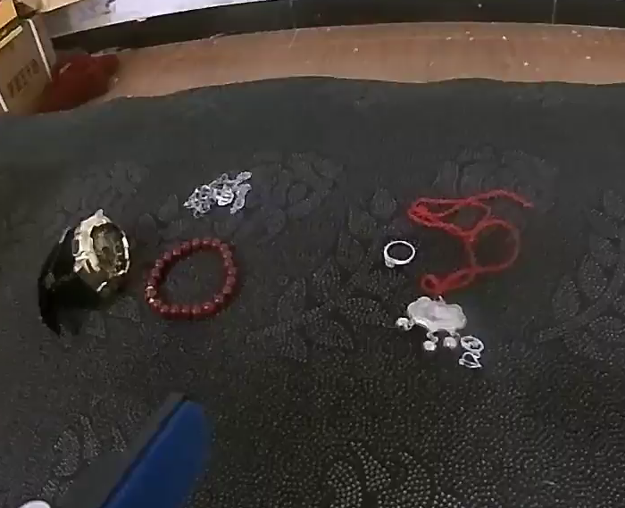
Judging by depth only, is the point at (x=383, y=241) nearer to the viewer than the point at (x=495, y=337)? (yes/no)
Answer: no
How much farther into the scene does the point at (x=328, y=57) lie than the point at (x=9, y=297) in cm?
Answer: 105.7 centimeters
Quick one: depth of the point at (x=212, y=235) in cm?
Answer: 37.9 centimeters
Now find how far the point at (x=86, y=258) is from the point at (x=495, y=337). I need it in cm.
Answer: 25.1 centimeters
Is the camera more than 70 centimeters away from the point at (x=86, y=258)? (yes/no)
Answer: no
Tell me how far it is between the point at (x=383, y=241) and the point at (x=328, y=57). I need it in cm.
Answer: 120.4 centimeters
